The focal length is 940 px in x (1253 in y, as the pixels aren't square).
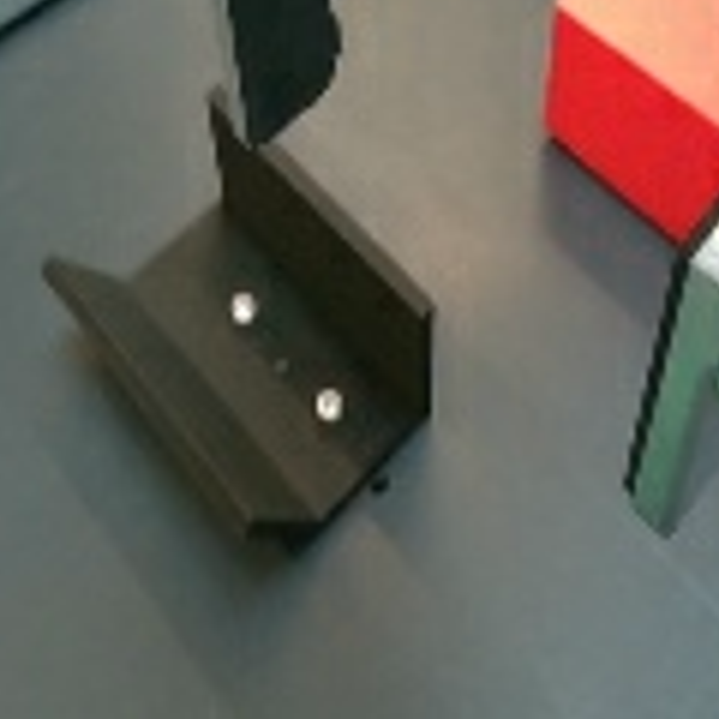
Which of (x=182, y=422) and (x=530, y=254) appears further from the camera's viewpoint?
(x=530, y=254)

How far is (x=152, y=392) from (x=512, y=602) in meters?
0.136

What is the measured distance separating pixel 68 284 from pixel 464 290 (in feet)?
0.506

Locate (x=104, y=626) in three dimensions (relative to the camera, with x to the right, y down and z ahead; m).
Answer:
(-0.088, 0.070, 0.325)

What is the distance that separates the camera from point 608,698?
30.3 cm

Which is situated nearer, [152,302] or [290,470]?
[290,470]

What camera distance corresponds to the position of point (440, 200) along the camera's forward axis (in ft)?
1.354

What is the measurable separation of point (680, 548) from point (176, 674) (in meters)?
0.180

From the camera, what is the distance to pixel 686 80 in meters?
0.362

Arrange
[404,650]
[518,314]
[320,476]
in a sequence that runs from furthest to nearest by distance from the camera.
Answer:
1. [518,314]
2. [320,476]
3. [404,650]

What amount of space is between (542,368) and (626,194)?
0.079 meters

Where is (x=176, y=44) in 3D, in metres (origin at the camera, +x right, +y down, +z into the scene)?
(-0.088, -0.114, 0.470)

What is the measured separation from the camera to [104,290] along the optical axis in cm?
36.7

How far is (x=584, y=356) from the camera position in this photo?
0.370 meters

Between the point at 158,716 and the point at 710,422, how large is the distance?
235 mm

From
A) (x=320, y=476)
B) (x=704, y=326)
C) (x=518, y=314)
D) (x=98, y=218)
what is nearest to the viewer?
(x=704, y=326)

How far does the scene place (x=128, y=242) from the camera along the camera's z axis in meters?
0.410

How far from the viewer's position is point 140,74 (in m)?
0.461

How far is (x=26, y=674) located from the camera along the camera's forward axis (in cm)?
31.8

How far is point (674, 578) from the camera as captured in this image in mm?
322

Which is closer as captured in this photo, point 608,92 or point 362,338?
point 362,338

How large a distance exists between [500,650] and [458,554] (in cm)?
3.1

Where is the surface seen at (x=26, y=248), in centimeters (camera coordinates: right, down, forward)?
(-14.2, -3.5, 41.1)
